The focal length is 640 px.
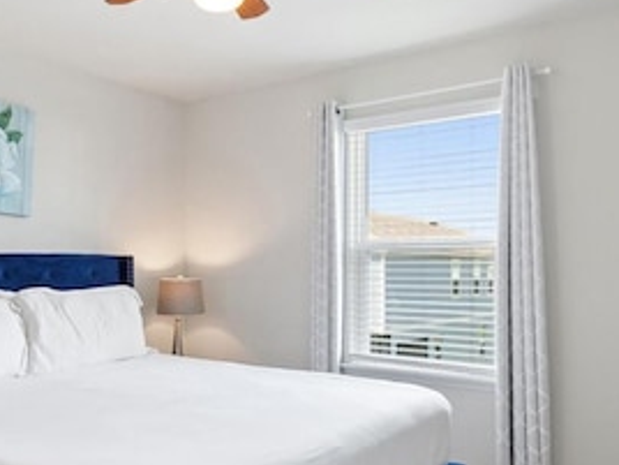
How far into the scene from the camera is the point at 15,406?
7.11 ft

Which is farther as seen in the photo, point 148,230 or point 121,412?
point 148,230

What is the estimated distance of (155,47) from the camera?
3.64 meters

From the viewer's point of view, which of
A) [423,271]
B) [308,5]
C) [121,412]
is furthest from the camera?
[423,271]

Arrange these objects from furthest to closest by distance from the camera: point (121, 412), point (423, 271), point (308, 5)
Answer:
point (423, 271)
point (308, 5)
point (121, 412)

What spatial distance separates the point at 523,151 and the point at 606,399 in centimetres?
129

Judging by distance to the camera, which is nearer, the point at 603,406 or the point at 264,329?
the point at 603,406

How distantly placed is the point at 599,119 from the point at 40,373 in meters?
2.99

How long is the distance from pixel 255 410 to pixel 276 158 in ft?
7.96

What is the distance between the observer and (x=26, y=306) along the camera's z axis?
10.0ft

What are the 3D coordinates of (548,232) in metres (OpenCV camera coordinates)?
(1.19, 0.01, 3.54)

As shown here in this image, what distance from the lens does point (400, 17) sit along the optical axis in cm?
339

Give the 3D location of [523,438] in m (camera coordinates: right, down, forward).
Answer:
(1.05, 1.05, 3.40)

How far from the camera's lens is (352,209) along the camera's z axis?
4203 mm

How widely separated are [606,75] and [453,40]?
78 cm

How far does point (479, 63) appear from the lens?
377 cm

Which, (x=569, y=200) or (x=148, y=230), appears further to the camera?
(x=148, y=230)

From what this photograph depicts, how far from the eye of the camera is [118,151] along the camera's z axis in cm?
428

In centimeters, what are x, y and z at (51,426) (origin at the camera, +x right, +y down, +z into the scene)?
(-82, 62, 190)

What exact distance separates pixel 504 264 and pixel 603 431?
0.93 metres

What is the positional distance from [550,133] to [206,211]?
2293 millimetres

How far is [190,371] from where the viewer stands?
3098 mm

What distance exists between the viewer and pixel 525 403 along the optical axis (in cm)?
341
